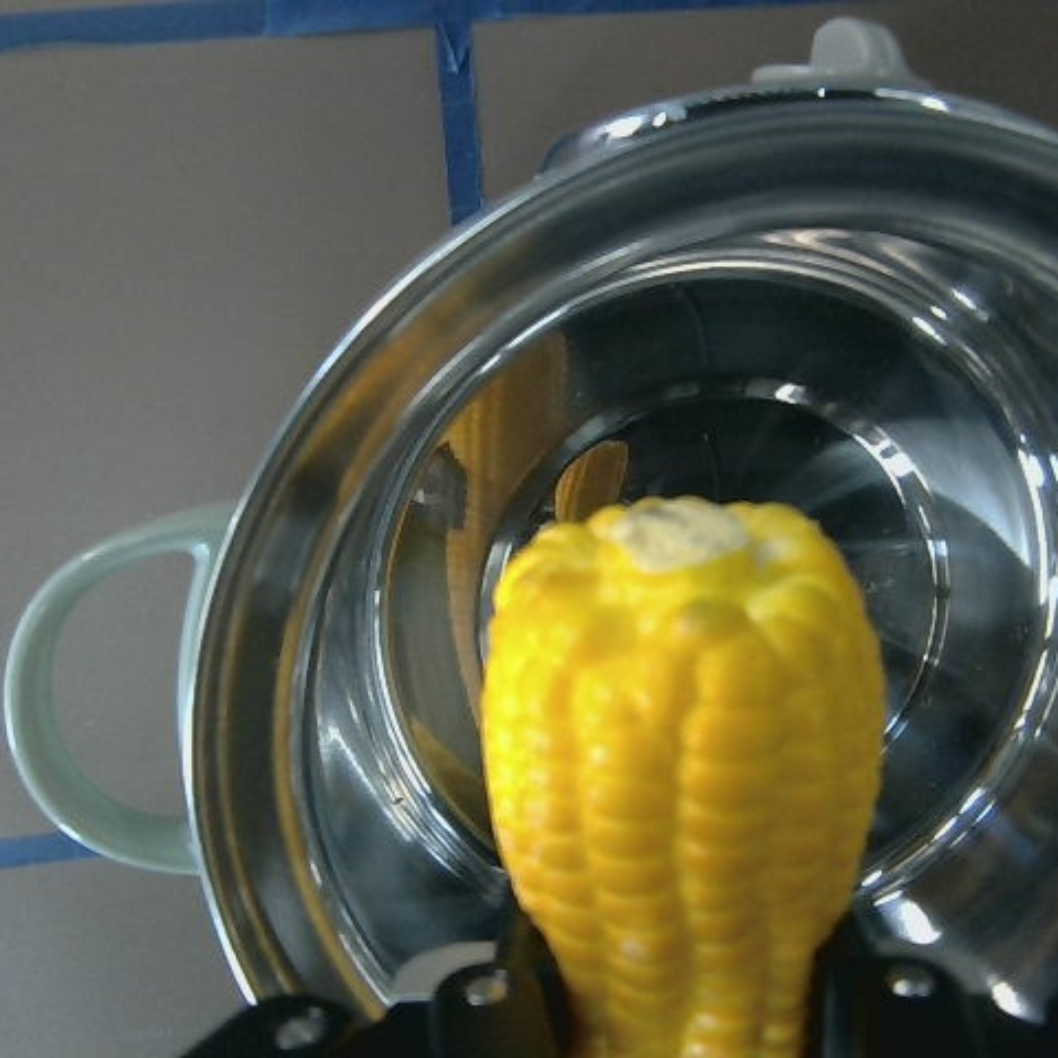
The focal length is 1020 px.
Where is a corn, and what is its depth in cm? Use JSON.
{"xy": [684, 684], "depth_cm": 10.7}
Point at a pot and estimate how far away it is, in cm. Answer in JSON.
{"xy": [832, 287], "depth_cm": 26.0}
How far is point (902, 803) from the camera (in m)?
0.301
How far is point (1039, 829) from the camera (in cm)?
27.4
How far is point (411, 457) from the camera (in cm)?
20.3
